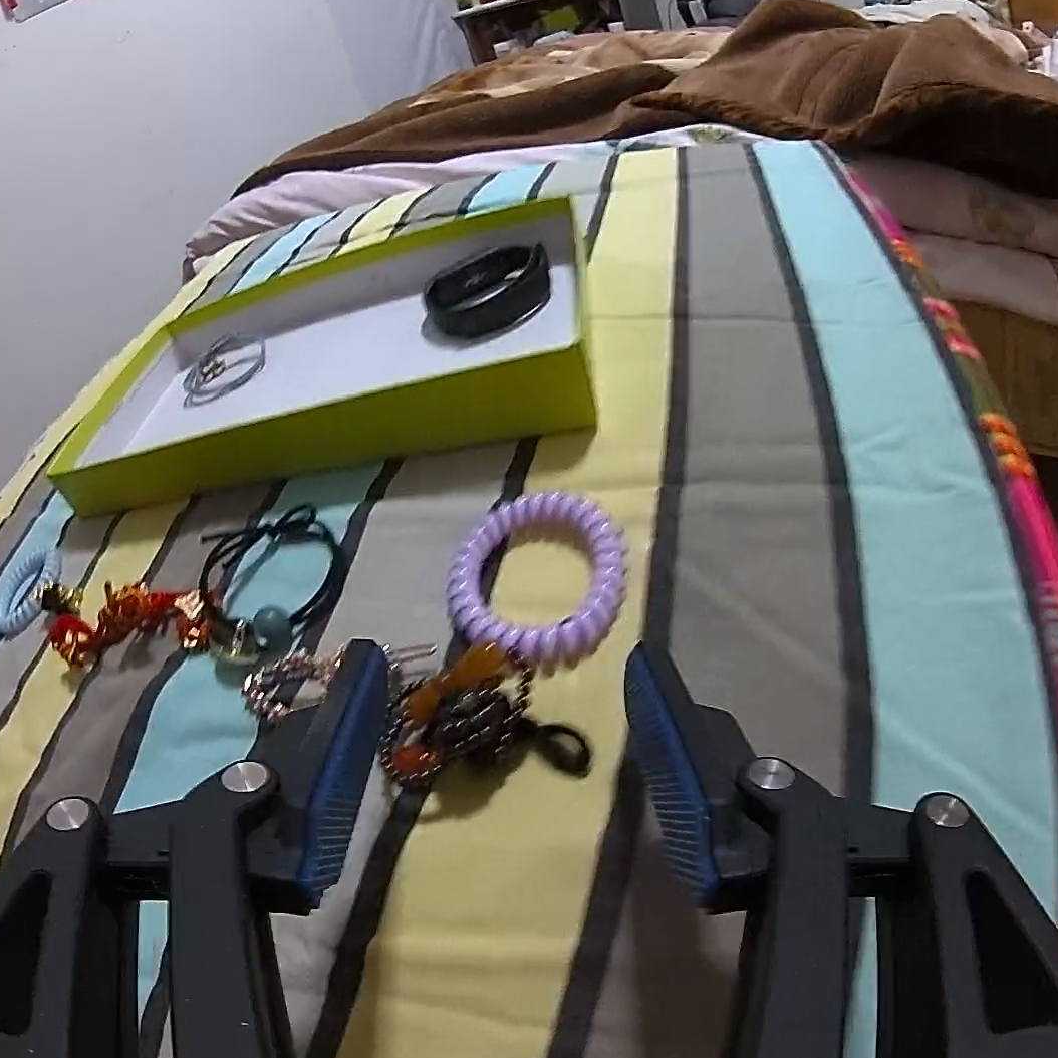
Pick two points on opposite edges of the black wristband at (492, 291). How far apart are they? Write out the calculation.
Physical size ≈ 6.0 cm
Edge pixels: (430, 317), (549, 269)
Apparent size = √((549 - 430)² + (317 - 269)²) = 128 px
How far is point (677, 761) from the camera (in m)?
0.08
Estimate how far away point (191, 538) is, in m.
0.24
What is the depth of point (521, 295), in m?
0.27
